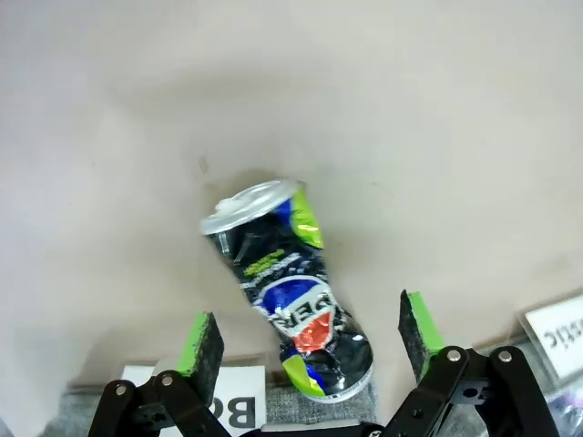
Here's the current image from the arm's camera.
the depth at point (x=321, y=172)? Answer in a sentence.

From the lens, point (x=321, y=172) is about 194mm away.

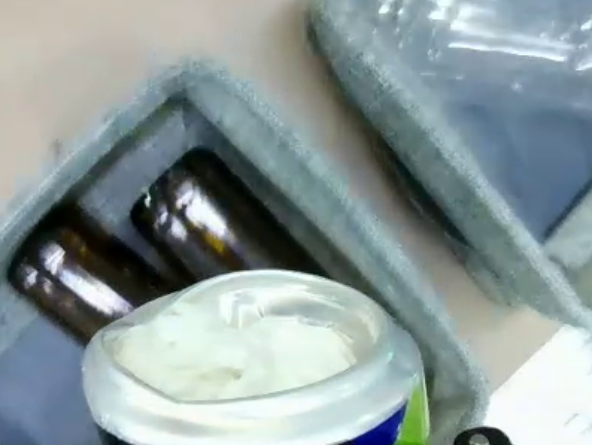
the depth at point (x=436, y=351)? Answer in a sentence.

From the lens, point (x=436, y=351) is about 254mm away.

